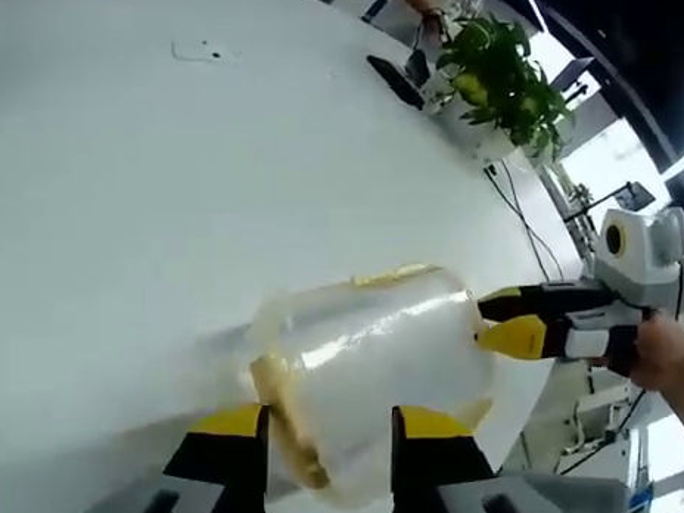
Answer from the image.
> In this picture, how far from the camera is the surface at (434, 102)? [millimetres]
Approximately 679 mm.
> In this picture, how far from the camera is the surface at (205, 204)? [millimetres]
Approximately 217 mm.
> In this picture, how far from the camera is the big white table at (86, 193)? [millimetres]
Approximately 159 mm.
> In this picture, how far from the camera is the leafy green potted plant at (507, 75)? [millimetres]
Approximately 503 mm.
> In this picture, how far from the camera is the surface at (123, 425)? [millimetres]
Approximately 119 mm.
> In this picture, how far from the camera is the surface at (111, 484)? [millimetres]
Approximately 97 mm.
